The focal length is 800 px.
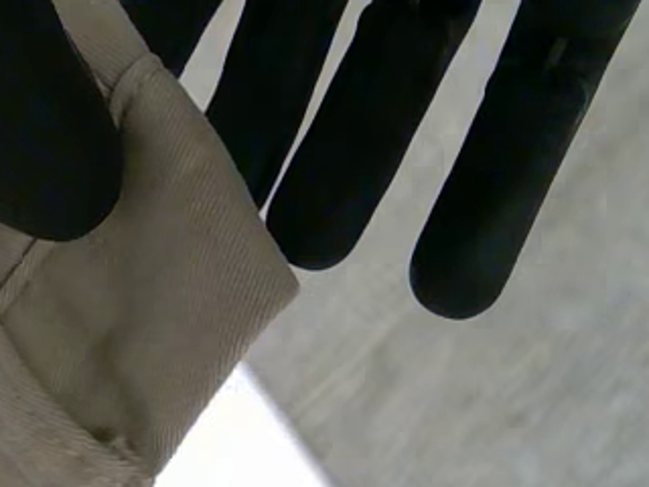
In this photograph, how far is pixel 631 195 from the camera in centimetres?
65.9

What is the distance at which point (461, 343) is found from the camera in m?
0.702

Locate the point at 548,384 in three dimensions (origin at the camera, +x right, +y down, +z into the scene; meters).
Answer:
(0.178, 0.114, 0.668)

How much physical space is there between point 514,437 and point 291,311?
0.760 feet

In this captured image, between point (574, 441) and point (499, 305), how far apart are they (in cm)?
12.2

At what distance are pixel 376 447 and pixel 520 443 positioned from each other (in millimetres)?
125

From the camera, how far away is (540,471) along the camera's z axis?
662 mm

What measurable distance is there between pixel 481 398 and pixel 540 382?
0.162 ft

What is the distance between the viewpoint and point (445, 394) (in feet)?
2.303

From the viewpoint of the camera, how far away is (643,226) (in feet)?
2.141

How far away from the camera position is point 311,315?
2.507ft

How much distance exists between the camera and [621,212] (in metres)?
0.661

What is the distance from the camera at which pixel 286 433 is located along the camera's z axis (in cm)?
73.4

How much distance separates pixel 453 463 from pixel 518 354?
0.355 feet

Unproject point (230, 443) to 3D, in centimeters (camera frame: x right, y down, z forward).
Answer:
(-8.1, 17.2, 67.6)

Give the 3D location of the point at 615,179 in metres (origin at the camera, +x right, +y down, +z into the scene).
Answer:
(0.225, -0.049, 0.666)

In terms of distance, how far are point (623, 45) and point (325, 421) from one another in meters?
0.402

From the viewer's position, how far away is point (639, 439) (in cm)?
63.3
